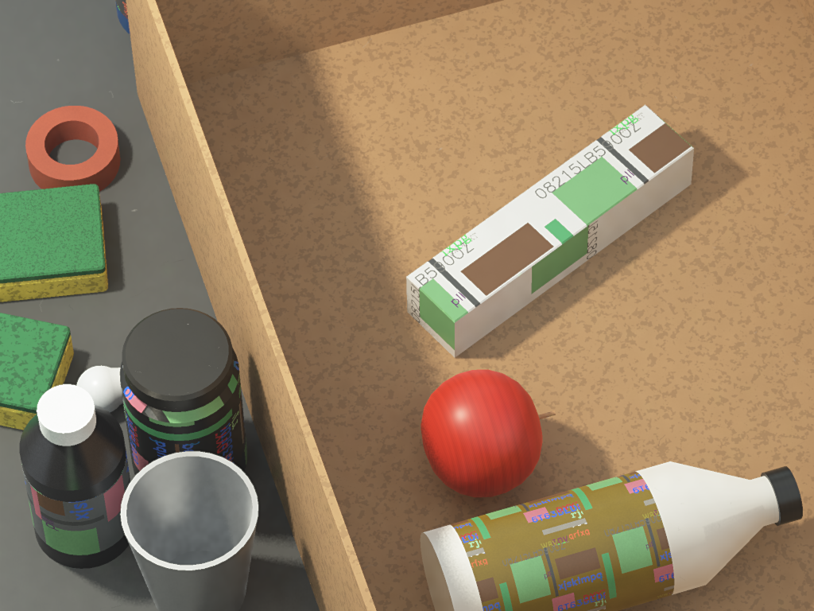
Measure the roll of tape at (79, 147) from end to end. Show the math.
Actual size ~ 5.5 cm
Endpoints: (25, 146), (118, 149)
Size in pixels = sqrt((118 - 25)**2 + (149 - 146)**2) = 93 px
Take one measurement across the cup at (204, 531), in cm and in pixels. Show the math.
Actual size ~ 6.8 cm
Endpoints: (124, 531), (254, 531)
Size in pixels = 254 - 124 = 130 px
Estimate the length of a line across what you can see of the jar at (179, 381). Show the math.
Actual size ~ 7.7 cm
Endpoints: (173, 308), (186, 450)
Size in pixels = sqrt((186 - 173)**2 + (450 - 308)**2) = 143 px
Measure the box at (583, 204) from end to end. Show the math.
Actual size ~ 18.7 cm
Endpoints: (420, 324), (678, 135)
Size in pixels = sqrt((678 - 420)**2 + (324 - 135)**2) = 320 px
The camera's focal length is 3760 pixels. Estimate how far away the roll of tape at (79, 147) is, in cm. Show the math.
Depth = focal length * actual size / size in pixels = 3760 * 5.5 / 93 = 222.4 cm
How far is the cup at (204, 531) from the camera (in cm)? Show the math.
Depth = focal length * actual size / size in pixels = 3760 * 6.8 / 130 = 196.7 cm
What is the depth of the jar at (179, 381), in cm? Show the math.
Depth = focal length * actual size / size in pixels = 3760 * 7.7 / 143 = 202.5 cm
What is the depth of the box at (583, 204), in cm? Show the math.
Depth = focal length * actual size / size in pixels = 3760 * 18.7 / 320 = 219.7 cm
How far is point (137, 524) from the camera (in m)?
2.00
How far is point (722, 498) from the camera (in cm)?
200.4
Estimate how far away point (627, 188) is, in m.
2.14
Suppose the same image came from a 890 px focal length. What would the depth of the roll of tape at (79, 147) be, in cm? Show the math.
Depth = focal length * actual size / size in pixels = 890 * 5.5 / 93 = 52.6 cm
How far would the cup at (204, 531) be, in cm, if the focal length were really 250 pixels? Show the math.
Depth = focal length * actual size / size in pixels = 250 * 6.8 / 130 = 13.1 cm
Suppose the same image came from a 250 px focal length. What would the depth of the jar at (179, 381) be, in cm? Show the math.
Depth = focal length * actual size / size in pixels = 250 * 7.7 / 143 = 13.5 cm
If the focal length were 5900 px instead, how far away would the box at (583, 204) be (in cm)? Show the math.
Depth = focal length * actual size / size in pixels = 5900 * 18.7 / 320 = 344.8 cm
